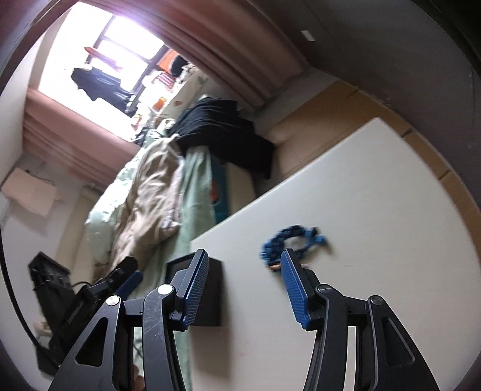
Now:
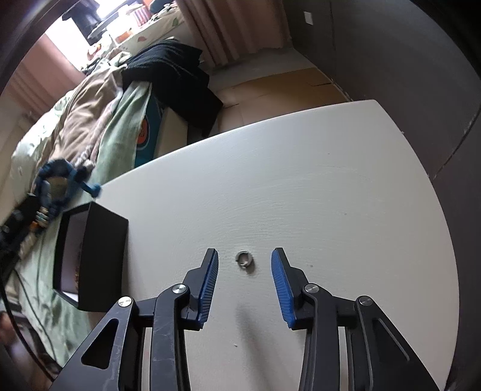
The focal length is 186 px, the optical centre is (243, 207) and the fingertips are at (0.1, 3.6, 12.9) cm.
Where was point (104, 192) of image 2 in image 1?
[197, 245]
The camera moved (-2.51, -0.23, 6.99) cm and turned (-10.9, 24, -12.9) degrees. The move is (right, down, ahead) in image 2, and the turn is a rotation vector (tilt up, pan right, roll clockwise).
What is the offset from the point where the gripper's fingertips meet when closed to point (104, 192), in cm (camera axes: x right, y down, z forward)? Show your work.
Same point in image 1: (197, 245)
Lens distortion: too large to triangulate
Depth: about 24.0 cm
Right of the camera: about -22.6 cm
Down from the camera: about -2.4 cm
Offset = (right, down, depth) - fingertips = (-22.6, -2.4, 24.0) - (0.1, 3.6, 12.9) = (-22.7, -6.0, 11.1) cm
Would closing now pinch that exact spot? no
